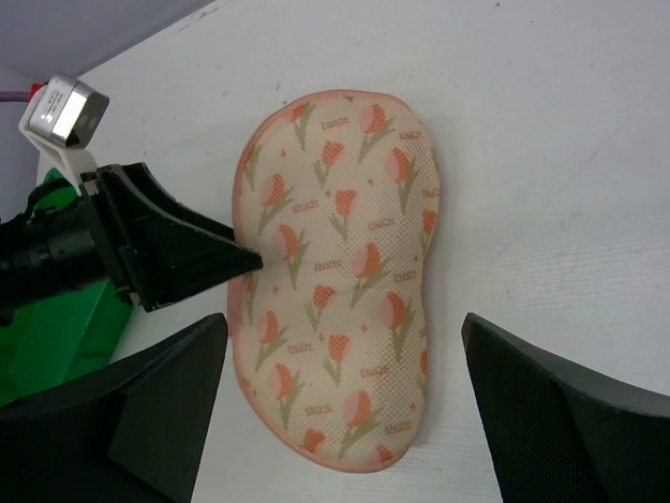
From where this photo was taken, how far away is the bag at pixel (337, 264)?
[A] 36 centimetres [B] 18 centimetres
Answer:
A
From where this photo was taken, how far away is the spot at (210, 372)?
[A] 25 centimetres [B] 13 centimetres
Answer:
B
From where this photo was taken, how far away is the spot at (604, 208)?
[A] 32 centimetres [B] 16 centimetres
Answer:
A
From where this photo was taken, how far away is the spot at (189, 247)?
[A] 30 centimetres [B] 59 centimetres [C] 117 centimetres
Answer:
A
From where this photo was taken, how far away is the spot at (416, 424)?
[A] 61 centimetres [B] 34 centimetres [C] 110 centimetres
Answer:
B
